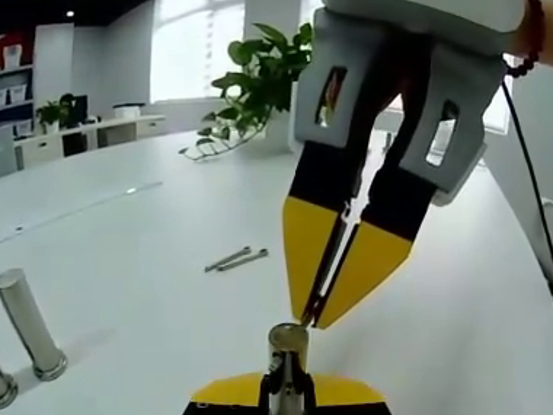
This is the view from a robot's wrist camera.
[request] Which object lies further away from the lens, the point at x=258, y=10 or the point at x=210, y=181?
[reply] the point at x=258, y=10
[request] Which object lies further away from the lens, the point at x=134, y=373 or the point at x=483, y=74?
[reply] the point at x=134, y=373
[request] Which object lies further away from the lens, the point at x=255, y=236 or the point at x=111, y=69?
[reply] the point at x=111, y=69
